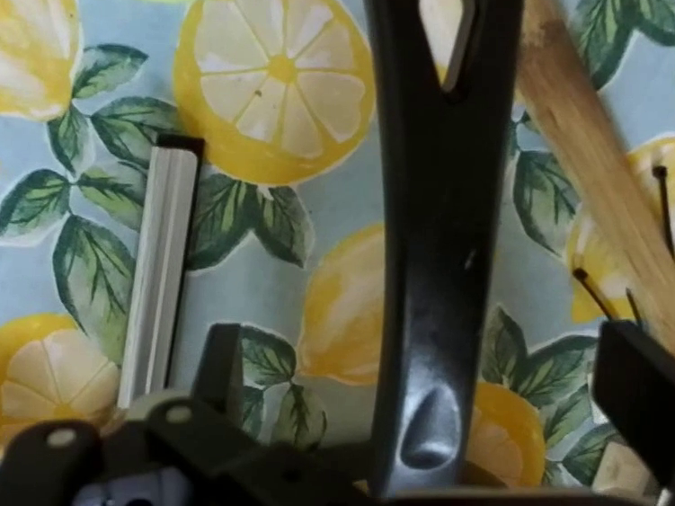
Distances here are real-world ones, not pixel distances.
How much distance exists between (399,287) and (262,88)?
120mm

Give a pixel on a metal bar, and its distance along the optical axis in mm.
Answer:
[160, 261], 245 mm

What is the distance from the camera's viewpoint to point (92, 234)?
24.6cm

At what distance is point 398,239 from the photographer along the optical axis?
153 mm

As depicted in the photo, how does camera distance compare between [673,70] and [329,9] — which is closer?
[329,9]

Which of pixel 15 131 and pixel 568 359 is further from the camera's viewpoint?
pixel 568 359

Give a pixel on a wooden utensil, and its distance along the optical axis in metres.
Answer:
(605, 170), 0.273 metres

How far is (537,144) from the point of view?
274mm

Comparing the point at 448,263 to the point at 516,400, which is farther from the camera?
the point at 516,400

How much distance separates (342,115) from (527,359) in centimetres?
13.4

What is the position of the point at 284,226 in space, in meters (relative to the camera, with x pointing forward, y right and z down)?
(0.258, -0.021, -0.010)

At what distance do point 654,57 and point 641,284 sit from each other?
0.094 metres

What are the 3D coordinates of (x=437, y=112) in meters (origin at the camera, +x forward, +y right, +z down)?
(0.146, 0.022, -0.031)

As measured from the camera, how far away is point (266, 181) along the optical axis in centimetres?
25.2

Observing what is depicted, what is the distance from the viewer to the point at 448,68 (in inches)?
5.83

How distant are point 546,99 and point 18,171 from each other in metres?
0.202

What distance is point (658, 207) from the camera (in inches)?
11.46

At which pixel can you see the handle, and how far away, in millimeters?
[439,234], 153 millimeters

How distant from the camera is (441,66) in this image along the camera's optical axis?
0.486 ft

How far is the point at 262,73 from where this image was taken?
24.5 cm
